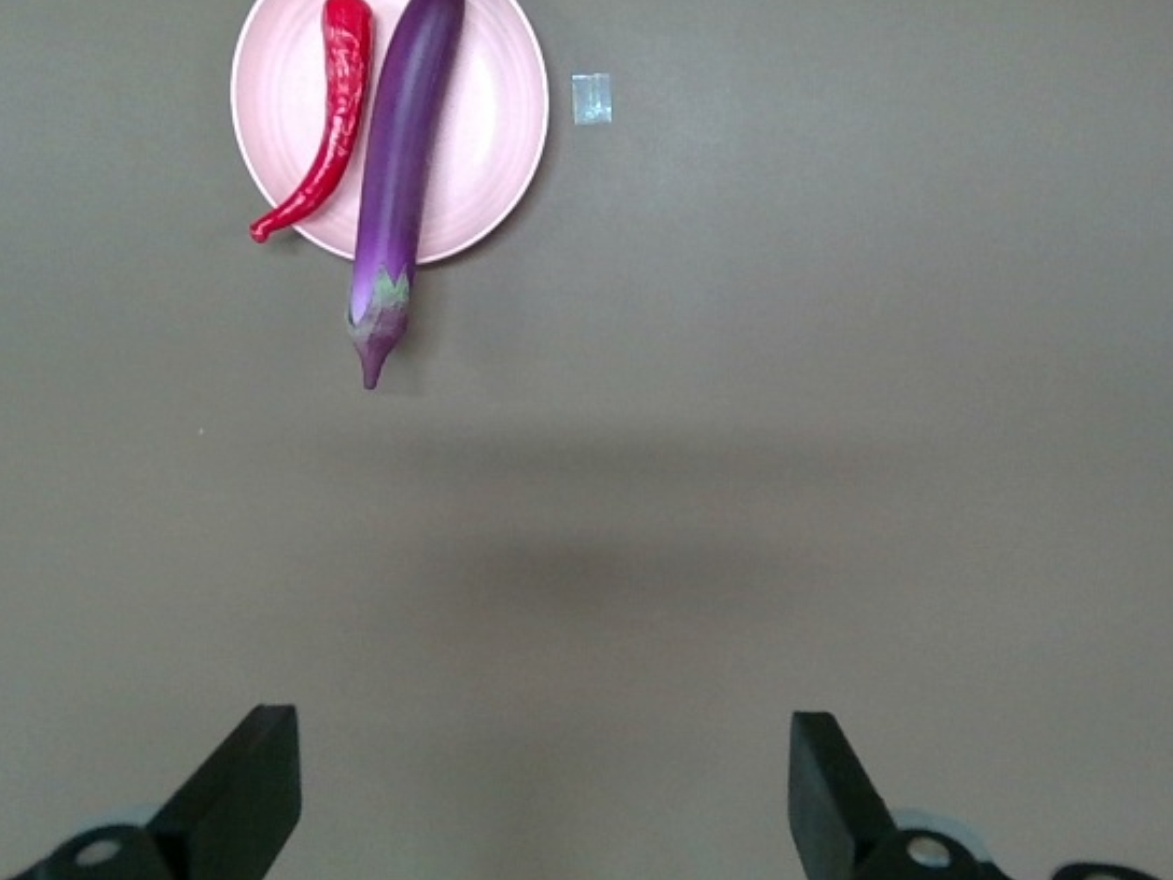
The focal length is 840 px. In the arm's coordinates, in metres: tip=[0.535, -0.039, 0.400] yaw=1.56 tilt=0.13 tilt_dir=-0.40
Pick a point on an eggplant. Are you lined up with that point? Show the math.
Eggplant: at (401, 158)
Spot straight below the gripper: (614, 380)
Offset right in the picture ≈ -0.123 m
Offset up in the picture ≈ 0.143 m
Picture right, in the arm's axes = (cos(yaw), sin(yaw)) = (cos(1.56), sin(1.56)) = (0.011, 1.000)
Picture up, in the arm's axes = (-sin(yaw), cos(yaw)) = (-1.000, 0.011)
Move = offset right × picture right + offset up × picture up = -0.123 × (0.011, 1.000) + 0.143 × (-1.000, 0.011) = (-0.144, -0.121) m
Goal = tip + move = (0.535, -0.039) + (-0.144, -0.121) = (0.391, -0.160) m
Distance to move = √((-0.144)² + (-0.121)²) = 0.188 m
Lined up (within 0.02 m)? 0.188 ≥ 0.02, so no
